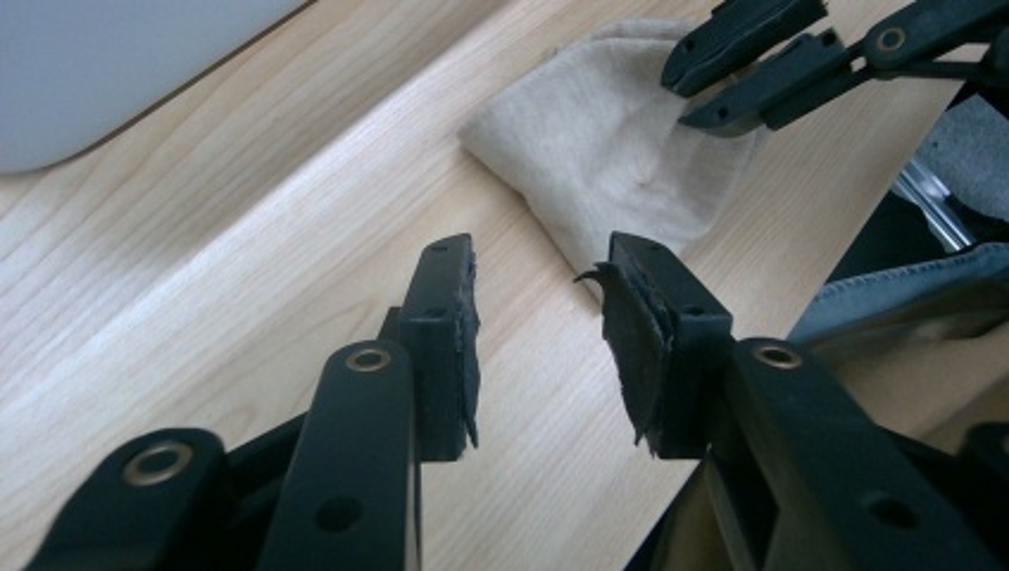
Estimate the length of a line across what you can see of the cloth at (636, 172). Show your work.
True size ≈ 8.2 cm
Endpoints: (554, 57), (686, 241)
Size in pixels = √((686 − 554)² + (241 − 57)²) = 226 px
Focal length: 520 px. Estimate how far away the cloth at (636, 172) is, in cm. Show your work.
Distance from the camera = focal length × true size ÷ size in pixels = 520 × 8.2 ÷ 226 = 18.9 cm
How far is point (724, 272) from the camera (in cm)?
20.9
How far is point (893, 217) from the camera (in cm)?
30.4
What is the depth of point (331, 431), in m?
0.062
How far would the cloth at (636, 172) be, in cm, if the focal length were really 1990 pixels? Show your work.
Distance from the camera = focal length × true size ÷ size in pixels = 1990 × 8.2 ÷ 226 = 72.2 cm
